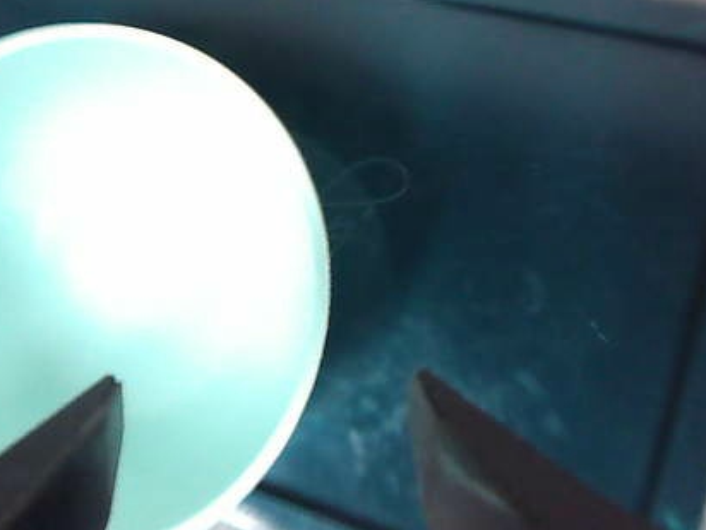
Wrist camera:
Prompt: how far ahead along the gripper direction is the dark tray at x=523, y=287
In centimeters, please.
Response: 7.6

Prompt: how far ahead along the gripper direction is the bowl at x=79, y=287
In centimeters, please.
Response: 9.8

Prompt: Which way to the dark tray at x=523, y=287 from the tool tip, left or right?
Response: right

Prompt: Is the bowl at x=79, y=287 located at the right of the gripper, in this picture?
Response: No

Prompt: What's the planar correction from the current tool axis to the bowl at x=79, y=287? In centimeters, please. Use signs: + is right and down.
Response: -5.4, 2.9

